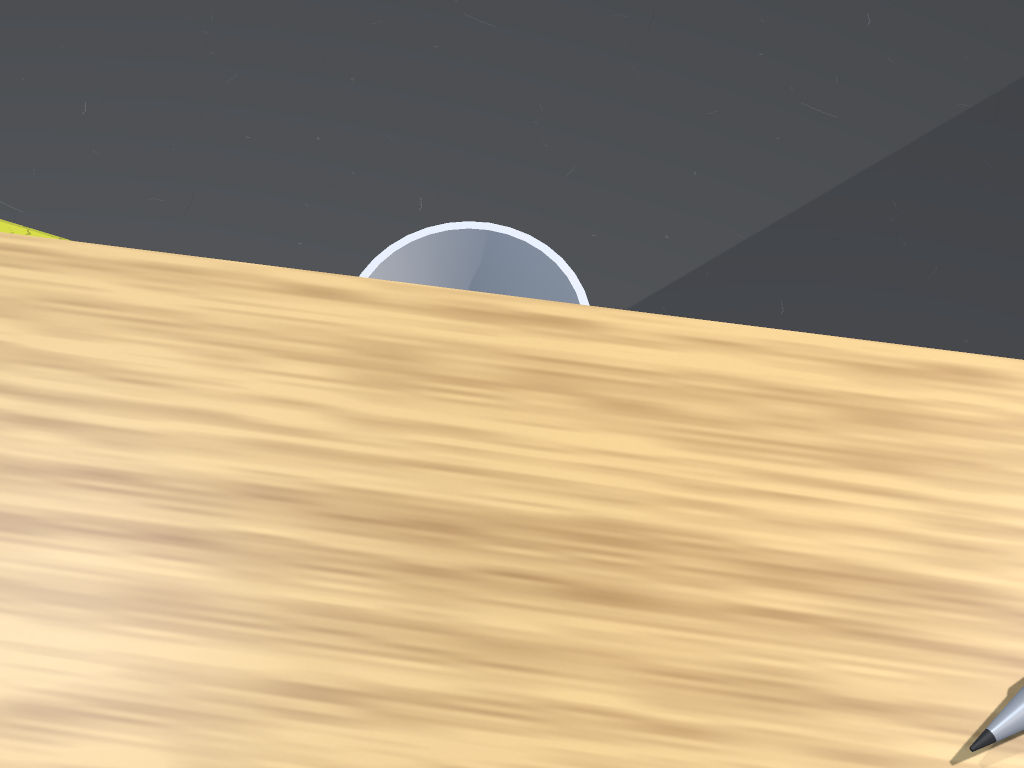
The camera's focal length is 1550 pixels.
Q: What depth does the camera see point (622, 66) at? Roughly is fine.
A: 149 cm.
Q: Check whether point (618, 631) lies at a greater depth than point (818, 50). (Y/N)
A: N.
Q: what is distance between point (1004, 407) and point (800, 316)
Roughly is fine.
A: 104 cm.
Q: From the camera's point of view, is point (1004, 407) more than 80 cm away? (Y/N)
A: N.
Q: How far does the camera sit from point (565, 267)? Roughly is fine.
A: 54 cm.
Q: Give the depth of point (783, 654) relative to the camera. Roughly is fine.
A: 31 cm.
Q: What is the distance between the camera and point (800, 316)? Roughly is fine.
A: 137 cm.
